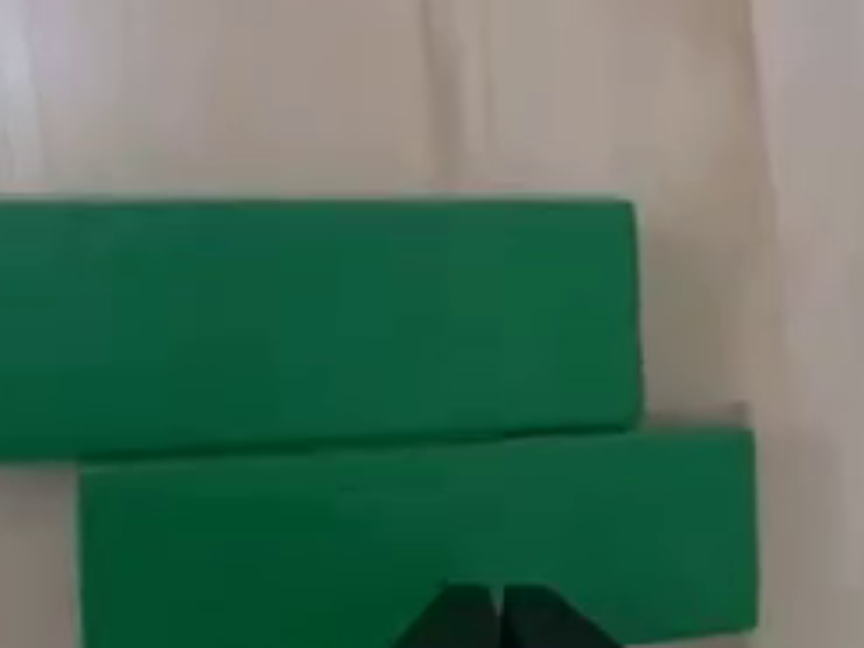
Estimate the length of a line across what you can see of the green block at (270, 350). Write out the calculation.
Actual size: about 2.5 cm
Opposite edges: (265, 200), (273, 441)
Size in pixels = sqrt((273 - 265)^2 + (441 - 200)^2) = 241 px
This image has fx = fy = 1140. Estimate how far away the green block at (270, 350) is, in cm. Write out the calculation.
Distance from the camera = focal length * actual size / size in pixels = 1140 * 2.5 / 241 = 11.8 cm
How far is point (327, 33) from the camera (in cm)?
12.9
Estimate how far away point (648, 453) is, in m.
0.129
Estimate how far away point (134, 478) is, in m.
0.114
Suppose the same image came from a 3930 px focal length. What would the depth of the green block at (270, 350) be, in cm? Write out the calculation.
Distance from the camera = focal length * actual size / size in pixels = 3930 * 2.5 / 241 = 40.8 cm
